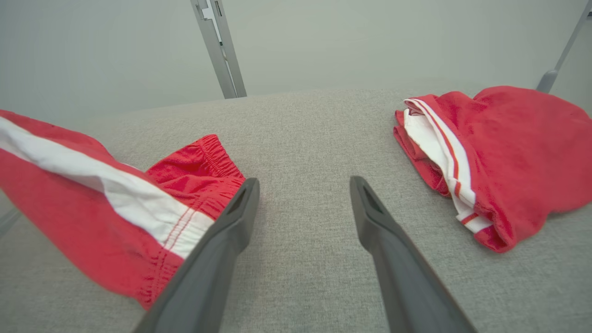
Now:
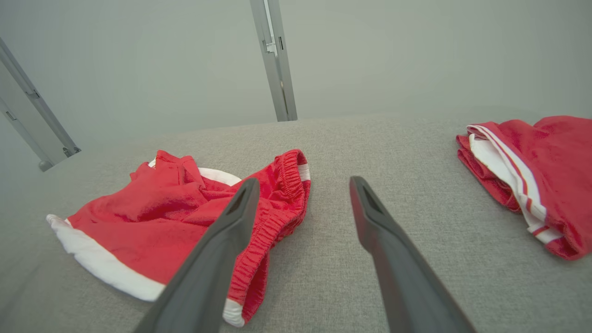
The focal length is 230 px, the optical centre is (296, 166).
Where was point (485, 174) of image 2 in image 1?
[417, 154]
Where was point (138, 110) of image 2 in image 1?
[60, 92]
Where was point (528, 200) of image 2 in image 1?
[457, 184]
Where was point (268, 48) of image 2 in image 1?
[204, 14]
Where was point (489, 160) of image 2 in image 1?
[422, 138]
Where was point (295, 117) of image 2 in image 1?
[243, 93]
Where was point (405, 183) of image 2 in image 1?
[333, 168]
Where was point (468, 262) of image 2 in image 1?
hidden
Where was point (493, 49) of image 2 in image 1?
[443, 17]
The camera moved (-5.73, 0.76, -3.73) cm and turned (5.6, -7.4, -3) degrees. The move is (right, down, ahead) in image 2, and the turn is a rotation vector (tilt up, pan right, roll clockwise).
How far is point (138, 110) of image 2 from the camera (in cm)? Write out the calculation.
Match in image 1: (60, 92)
Lens distortion: too large to triangulate
Depth by eye ~ 85.8 cm
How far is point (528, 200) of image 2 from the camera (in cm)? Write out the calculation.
Match in image 1: (457, 184)
Lens distortion: too large to triangulate
Depth by eye ~ 18.5 cm
